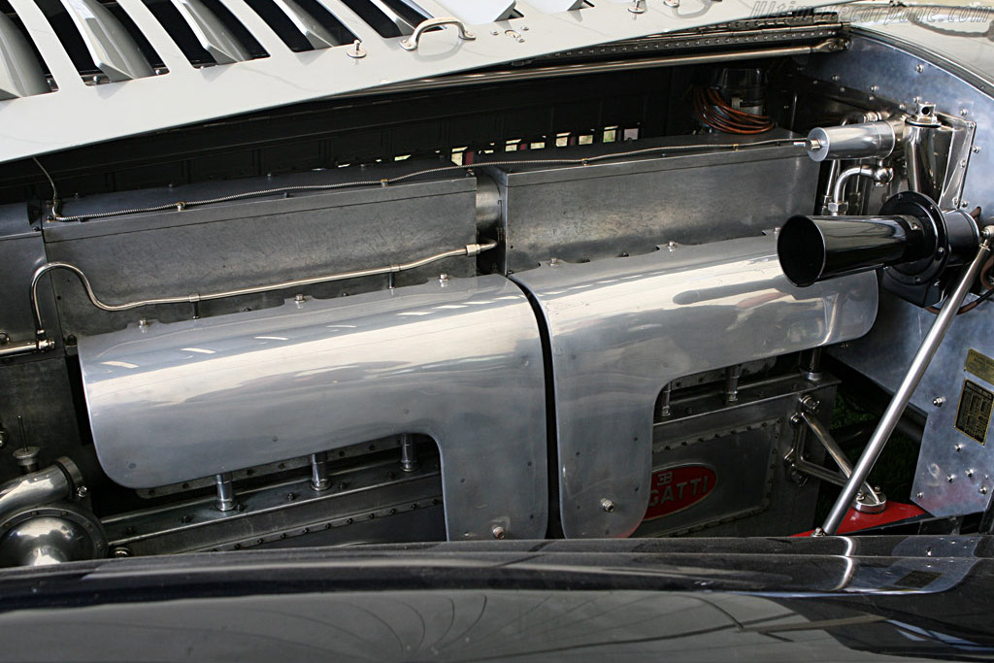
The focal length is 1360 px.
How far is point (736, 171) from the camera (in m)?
1.643
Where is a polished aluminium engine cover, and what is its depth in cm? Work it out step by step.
Pixel: (337, 395)
Edges: (86, 386), (544, 399)
Span in pixels = √((544 − 86)² + (399 − 386)²) = 458 px
Actual span ≈ 46.5 cm
Distance = focal length × actual span / span in pixels = 1360 × 46.5 / 458 = 138.1 cm
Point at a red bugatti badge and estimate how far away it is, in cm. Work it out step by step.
Pixel: (679, 489)
Edges: (646, 511), (713, 471)
Span in pixels = √((713 − 646)² + (511 − 471)²) = 78 px
Actual span ≈ 9.7 cm
Distance = focal length × actual span / span in pixels = 1360 × 9.7 / 78 = 169.1 cm
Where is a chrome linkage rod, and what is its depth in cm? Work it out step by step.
Pixel: (207, 296)
Edges: (0, 348), (493, 245)
Span in pixels = √((493 − 0)² + (348 − 245)²) = 504 px
Actual span ≈ 51.0 cm
Distance = focal length × actual span / span in pixels = 1360 × 51.0 / 504 = 137.6 cm
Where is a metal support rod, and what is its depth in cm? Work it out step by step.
Pixel: (835, 451)
Edges: (802, 412), (878, 503)
Span in pixels = √((878 − 802)² + (503 − 412)²) = 119 px
Actual span ≈ 14.5 cm
Distance = focal length × actual span / span in pixels = 1360 × 14.5 / 119 = 165.7 cm
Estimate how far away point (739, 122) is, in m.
1.767
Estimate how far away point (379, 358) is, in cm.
138.7
